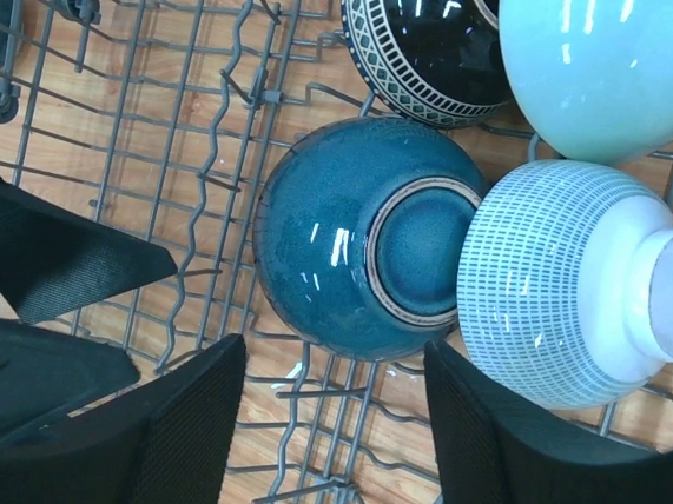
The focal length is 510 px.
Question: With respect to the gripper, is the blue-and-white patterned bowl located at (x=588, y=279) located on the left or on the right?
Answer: Right.

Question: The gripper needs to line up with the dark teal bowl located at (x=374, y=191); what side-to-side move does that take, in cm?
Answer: Right: 1.4 centimetres.

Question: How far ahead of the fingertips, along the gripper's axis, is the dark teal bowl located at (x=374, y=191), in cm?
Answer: 7.2 centimetres.

